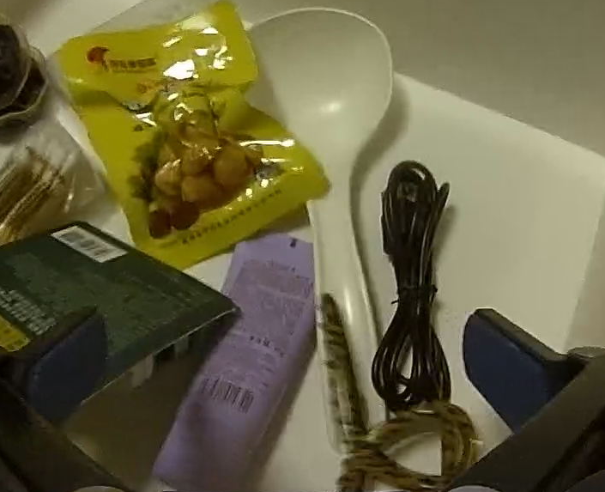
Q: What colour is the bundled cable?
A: The cable is black.
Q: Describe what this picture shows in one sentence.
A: A gripper's two jaws reach over a white surface holding a yellow food packet, a white spoon, a purple tube or packet, a bundled black cable, a dark green package and a brown-and-black patterned item.
Q: How far back from the lens is the point @ <397, 435>, in inches? Return JSON.
A: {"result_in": 8.5}
Q: Could you estimate how far the surface at <301, 22> is from the camera, in inches? Return JSON.
A: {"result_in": 10.7}
Q: I'd like the distance from the camera to the surface at <440, 343>. Measure in inches. Return JSON.
A: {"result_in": 9.3}
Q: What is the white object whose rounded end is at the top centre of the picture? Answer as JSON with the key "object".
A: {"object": "spoon"}
